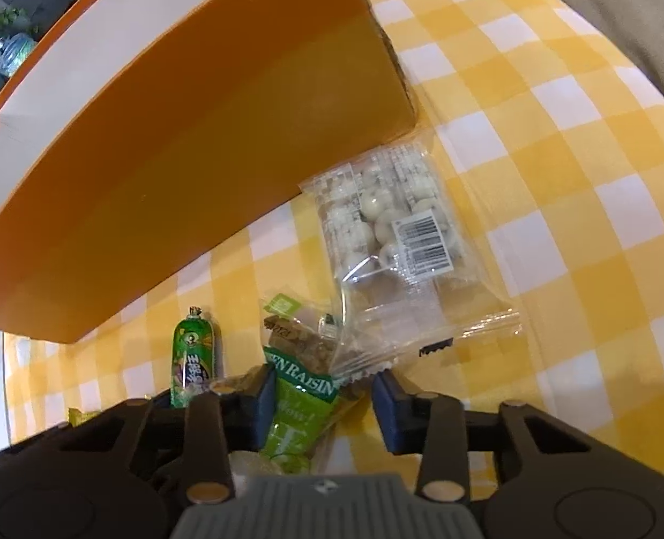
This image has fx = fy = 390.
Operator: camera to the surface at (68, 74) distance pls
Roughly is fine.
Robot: ~27 centimeters
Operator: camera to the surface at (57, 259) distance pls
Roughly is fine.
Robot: ~17 centimeters
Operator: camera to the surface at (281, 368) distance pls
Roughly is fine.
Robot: ~13 centimeters
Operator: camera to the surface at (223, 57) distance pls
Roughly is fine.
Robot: ~12 centimeters
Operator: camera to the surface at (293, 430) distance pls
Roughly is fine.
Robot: ~13 centimeters
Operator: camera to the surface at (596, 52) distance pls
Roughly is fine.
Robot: ~16 centimeters
